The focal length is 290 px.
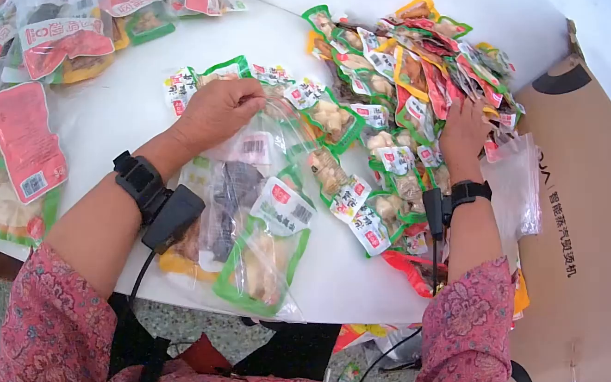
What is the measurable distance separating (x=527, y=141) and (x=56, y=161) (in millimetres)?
733

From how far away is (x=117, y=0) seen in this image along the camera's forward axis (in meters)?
0.282

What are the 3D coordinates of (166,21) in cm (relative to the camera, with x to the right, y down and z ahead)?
(-22.1, -27.9, 36.1)

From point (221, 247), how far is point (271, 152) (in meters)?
0.126

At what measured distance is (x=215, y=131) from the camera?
27.7 cm

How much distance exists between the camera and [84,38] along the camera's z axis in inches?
9.57

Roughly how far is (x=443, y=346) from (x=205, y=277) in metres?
0.245

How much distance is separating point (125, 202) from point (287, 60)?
13.84 inches

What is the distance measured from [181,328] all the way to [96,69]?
0.874 meters

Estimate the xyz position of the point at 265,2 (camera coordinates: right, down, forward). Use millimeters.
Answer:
(-79, -401, 504)

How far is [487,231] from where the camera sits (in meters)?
0.301

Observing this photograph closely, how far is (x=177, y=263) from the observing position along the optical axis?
253 mm

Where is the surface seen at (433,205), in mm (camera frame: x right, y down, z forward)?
(180, 19, 371)

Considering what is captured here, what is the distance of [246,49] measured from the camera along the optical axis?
0.411m

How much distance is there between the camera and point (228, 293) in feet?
0.837

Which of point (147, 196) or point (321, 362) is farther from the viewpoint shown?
point (321, 362)

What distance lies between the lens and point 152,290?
0.235 meters

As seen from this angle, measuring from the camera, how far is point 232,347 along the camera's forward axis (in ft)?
2.997

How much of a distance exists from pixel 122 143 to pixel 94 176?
4.6cm
